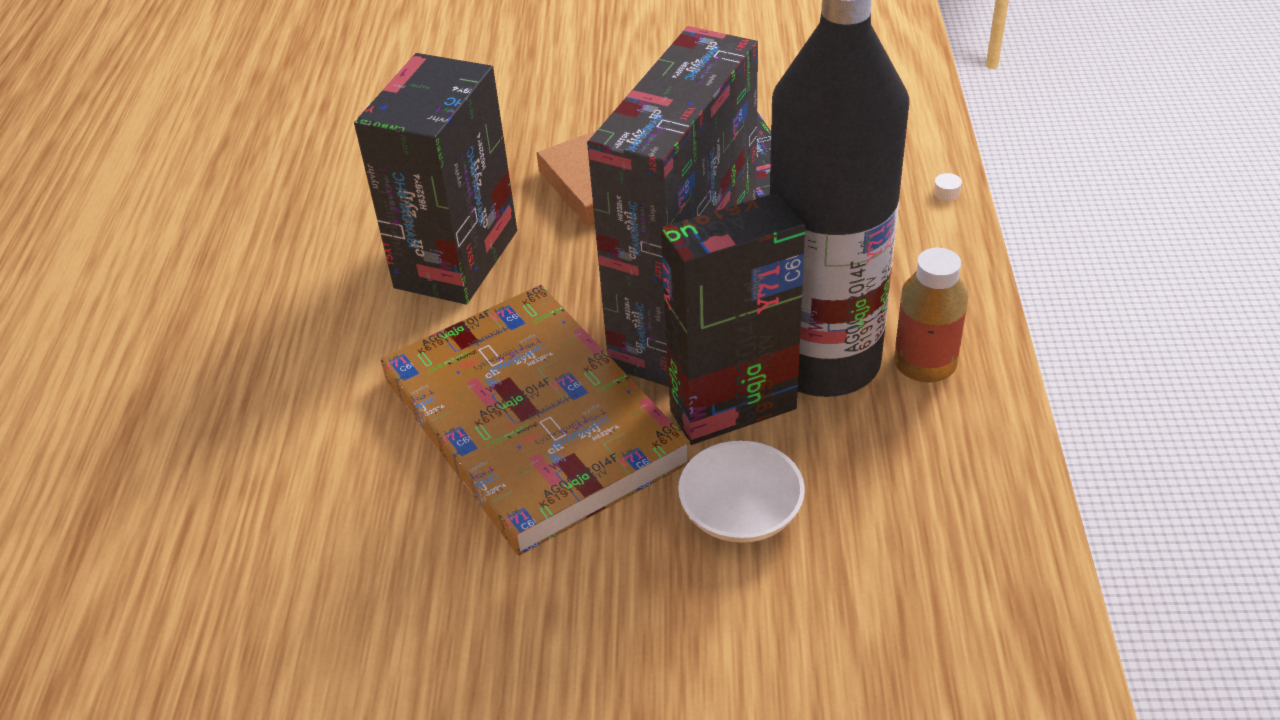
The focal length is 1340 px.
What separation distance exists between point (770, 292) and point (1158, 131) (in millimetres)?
2183

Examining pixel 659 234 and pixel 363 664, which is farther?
pixel 659 234

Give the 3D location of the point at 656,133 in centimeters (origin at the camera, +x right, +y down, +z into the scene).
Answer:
(1.1, -14.9, 88.0)

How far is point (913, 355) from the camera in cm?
98.5

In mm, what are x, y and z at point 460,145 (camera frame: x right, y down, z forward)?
(-136, -162, 1011)

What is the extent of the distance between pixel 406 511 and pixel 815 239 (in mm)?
340

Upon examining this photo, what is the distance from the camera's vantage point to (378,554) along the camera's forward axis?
910mm

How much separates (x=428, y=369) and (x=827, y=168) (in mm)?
343

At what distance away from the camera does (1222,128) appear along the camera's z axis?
278.2 centimetres

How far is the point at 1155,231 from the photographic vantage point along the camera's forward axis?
2.559m

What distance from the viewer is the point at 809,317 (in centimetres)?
94.1

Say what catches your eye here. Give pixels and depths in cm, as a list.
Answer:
- bowl (741, 491): 92.8 cm

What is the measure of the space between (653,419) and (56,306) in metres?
0.526

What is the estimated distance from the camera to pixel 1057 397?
7.433 ft

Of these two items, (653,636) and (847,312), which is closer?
(653,636)

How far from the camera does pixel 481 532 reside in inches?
36.16

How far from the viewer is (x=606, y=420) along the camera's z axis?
95.6 centimetres

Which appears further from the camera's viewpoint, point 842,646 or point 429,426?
point 429,426
